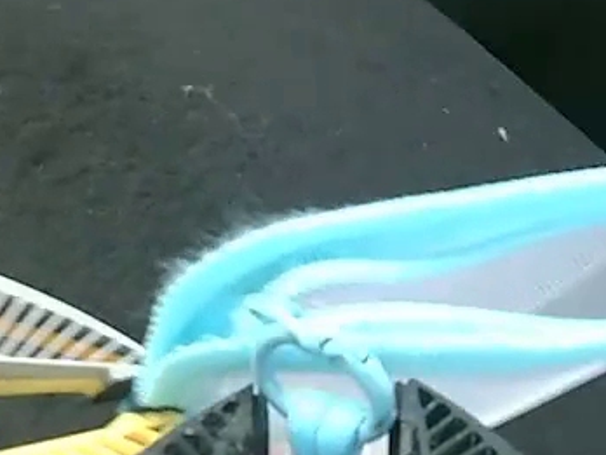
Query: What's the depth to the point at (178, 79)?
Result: 43.4 cm
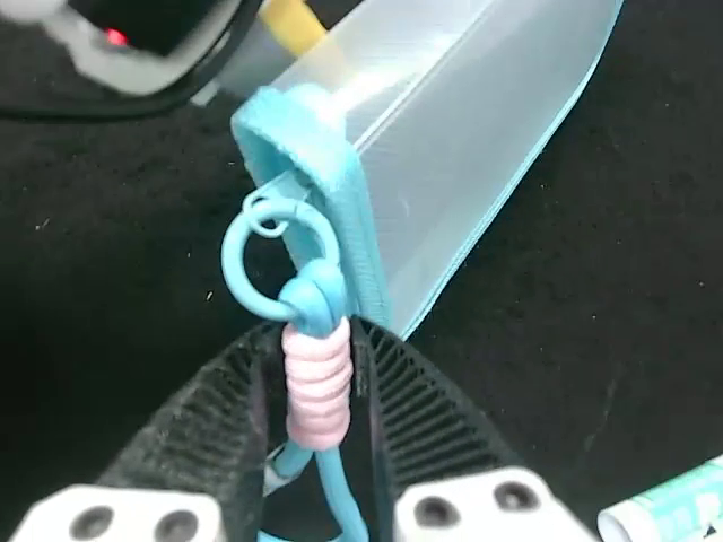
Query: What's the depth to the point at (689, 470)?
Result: 23.2 cm
